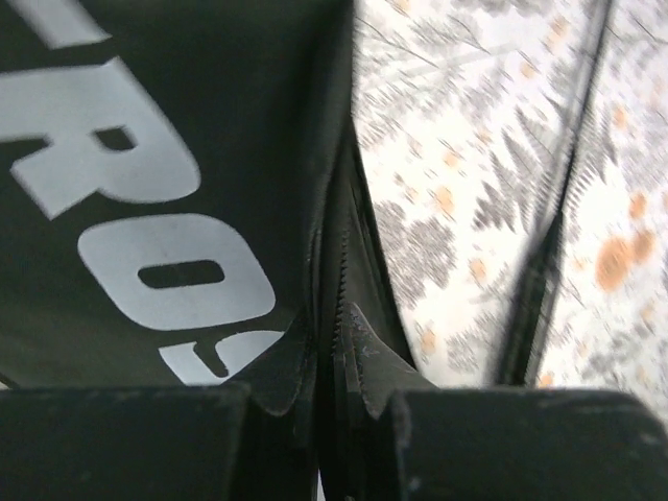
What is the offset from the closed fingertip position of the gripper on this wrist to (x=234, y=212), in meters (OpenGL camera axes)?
(-0.051, 0.040, -0.084)

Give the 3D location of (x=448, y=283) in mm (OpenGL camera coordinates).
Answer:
(78, -22, -305)

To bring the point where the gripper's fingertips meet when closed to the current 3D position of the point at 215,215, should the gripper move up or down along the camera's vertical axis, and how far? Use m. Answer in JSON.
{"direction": "up", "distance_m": 0.038}

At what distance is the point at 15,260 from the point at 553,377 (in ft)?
1.25

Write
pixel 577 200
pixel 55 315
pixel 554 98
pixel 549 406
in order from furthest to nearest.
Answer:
pixel 577 200
pixel 554 98
pixel 55 315
pixel 549 406

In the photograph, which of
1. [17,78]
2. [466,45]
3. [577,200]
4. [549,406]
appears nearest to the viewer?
[549,406]

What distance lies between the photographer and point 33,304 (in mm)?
203

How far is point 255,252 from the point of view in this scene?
0.24m

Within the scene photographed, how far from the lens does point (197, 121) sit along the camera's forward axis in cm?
21.8

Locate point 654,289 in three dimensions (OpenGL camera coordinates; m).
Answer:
(0.302, -0.037, -0.413)

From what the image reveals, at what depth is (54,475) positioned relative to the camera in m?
0.03

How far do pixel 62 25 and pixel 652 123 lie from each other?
42.5 cm

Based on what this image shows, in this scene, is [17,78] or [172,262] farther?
[172,262]

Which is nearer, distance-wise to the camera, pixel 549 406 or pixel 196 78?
pixel 549 406

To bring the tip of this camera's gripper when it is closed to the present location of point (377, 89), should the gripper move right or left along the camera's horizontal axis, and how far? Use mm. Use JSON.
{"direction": "right", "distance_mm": 25}

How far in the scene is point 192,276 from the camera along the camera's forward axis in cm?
23.1

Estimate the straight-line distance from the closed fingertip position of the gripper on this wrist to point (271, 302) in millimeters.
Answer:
107

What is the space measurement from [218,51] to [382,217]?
128 millimetres

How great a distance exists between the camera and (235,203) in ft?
0.76

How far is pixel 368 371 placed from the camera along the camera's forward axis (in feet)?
0.28

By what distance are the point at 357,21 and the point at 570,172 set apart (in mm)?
202

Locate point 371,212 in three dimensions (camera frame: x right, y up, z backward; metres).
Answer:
(0.022, 0.023, -0.268)

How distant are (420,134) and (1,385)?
0.26 m

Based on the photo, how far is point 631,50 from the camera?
347 millimetres

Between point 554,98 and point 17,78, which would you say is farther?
point 554,98

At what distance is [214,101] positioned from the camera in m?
0.22

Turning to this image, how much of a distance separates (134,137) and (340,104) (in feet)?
0.35
